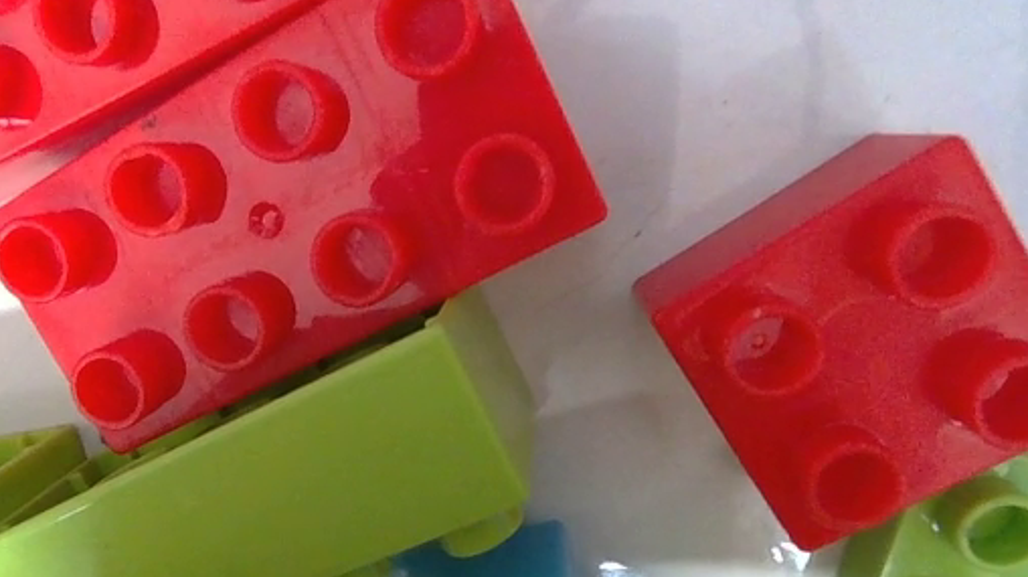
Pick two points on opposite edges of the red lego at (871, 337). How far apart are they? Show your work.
True span ≈ 3.4 cm
Endpoints: (786, 191), (955, 482)
Span in the image = √((955 − 786)² + (482 − 191)²) = 337 px
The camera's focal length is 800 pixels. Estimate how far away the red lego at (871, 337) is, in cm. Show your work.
Distance = focal length × true span / span in the image = 800 × 3.4 / 337 = 8.1 cm
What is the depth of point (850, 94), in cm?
8.7
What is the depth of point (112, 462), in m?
0.11
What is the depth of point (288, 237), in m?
0.08
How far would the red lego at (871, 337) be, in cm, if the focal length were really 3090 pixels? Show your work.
Distance = focal length × true span / span in the image = 3090 × 3.4 / 337 = 31.2 cm
